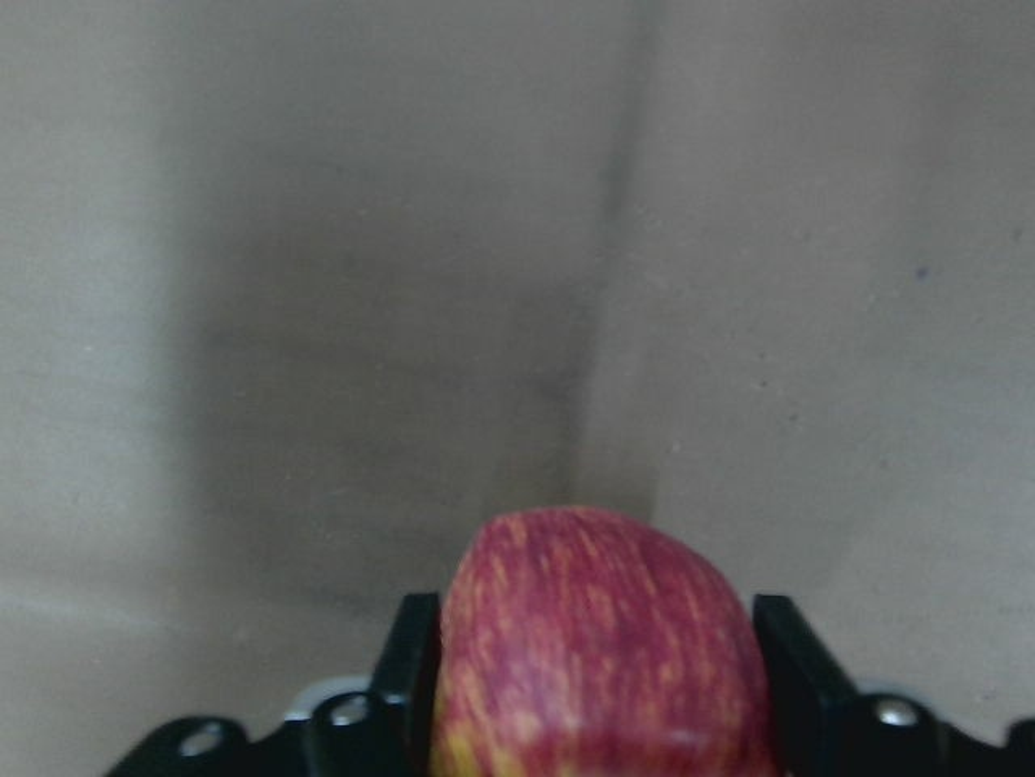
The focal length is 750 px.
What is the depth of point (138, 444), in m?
0.15
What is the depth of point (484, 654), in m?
0.11
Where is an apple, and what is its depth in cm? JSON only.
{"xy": [602, 656], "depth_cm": 10.7}
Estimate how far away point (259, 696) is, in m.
0.17
